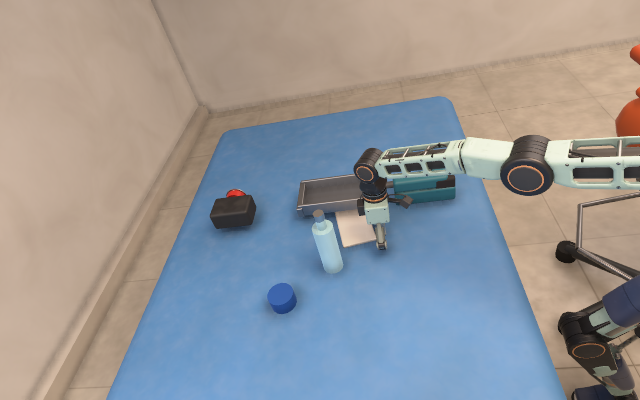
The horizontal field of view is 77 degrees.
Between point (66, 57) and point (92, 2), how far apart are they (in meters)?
0.495

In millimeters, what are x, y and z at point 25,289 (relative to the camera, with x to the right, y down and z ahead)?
(-1301, 395, 1781)

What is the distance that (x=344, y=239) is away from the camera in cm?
118.1

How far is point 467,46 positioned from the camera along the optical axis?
3.182 meters

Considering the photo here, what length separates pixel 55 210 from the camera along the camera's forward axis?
1988 millimetres

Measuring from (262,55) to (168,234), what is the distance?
168.3 centimetres

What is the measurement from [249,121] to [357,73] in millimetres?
997

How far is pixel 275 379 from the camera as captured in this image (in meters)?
0.917

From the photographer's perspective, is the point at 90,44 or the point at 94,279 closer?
the point at 94,279

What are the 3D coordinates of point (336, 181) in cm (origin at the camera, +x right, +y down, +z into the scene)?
(5.4, -6.1, 133.2)

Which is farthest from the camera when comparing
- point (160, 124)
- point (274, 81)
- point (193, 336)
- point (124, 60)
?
point (274, 81)

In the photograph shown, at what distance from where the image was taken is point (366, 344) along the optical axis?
3.062 ft

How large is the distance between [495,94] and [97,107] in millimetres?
2658

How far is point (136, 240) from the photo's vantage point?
8.079ft

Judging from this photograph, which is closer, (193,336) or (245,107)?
(193,336)

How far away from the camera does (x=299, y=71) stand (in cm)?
339.7

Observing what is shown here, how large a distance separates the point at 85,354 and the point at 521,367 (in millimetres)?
1982

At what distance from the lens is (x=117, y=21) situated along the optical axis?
2.651m

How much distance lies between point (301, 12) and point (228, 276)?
2.525 m

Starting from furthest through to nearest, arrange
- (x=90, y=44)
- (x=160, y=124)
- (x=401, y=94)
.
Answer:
1. (x=401, y=94)
2. (x=160, y=124)
3. (x=90, y=44)

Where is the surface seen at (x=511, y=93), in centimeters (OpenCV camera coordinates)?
(137.9, -76.7, 290.4)

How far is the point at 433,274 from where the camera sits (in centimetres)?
103.7

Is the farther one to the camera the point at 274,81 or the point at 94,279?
the point at 274,81
